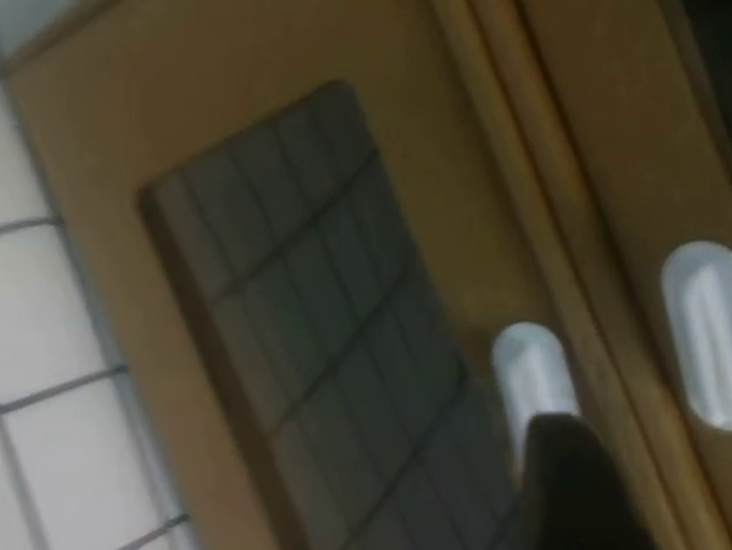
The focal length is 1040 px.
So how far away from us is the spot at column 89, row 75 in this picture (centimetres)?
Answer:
28 centimetres.
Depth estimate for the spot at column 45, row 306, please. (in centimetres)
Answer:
30 centimetres.
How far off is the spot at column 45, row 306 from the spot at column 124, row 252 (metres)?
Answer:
0.03 metres.
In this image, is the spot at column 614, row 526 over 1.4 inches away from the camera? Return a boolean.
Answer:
True
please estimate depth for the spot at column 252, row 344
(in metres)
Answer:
0.28 metres.
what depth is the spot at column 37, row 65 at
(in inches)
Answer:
11 inches.
